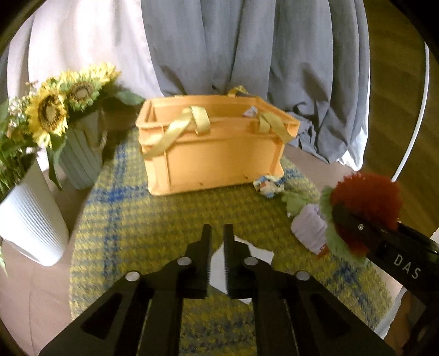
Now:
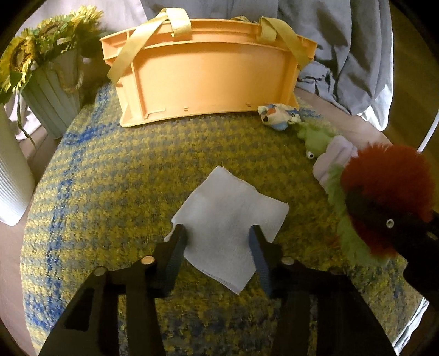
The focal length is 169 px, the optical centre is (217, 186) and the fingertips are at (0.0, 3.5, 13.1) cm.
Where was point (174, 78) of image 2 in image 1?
[194, 161]
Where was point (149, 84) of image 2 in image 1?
[175, 164]
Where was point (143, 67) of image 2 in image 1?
[171, 151]
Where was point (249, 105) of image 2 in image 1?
[246, 177]
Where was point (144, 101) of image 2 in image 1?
[170, 176]
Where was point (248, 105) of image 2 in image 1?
[246, 177]
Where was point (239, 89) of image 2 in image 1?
[240, 167]
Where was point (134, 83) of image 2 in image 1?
[165, 163]
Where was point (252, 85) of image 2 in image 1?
[249, 163]
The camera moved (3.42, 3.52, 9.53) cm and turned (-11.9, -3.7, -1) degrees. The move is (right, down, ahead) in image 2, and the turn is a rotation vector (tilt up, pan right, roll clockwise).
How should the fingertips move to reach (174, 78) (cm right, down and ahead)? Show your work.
Same point in image 1: (194, 161)
Lens distortion: too large to triangulate
Depth ≈ 17.5 cm
Right of the camera ≈ -5.4 cm
Down from the camera ≈ -13.6 cm
Offset = (right, down, depth) − fingertips = (-5.4, -13.6, 17.5) − (0.0, 3.5, 13.1) = (-5.4, -17.1, 4.4) cm
Between the fingers? no
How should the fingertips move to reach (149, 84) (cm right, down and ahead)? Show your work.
Same point in image 1: (175, 164)
Lens distortion: too large to triangulate
Depth ≈ 17.3 cm
Right of the camera ≈ -8.5 cm
Down from the camera ≈ -12.9 cm
Offset = (right, down, depth) − fingertips = (-8.5, -12.9, 17.3) − (0.0, 3.5, 13.1) = (-8.5, -16.4, 4.2) cm
Between the fingers? no
